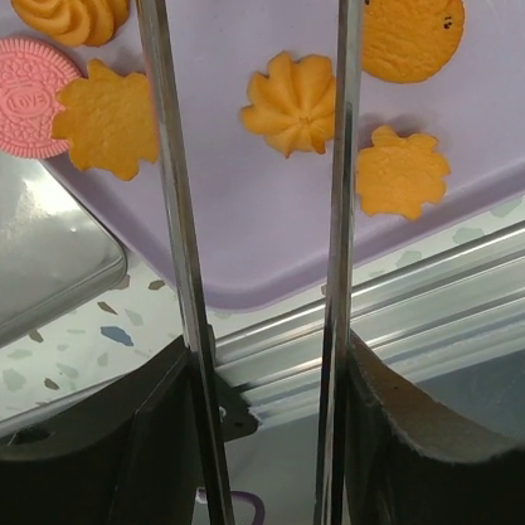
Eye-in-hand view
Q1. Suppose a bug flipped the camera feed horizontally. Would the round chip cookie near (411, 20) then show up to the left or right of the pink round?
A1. left

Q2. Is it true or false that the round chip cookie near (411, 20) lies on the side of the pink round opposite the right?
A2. false

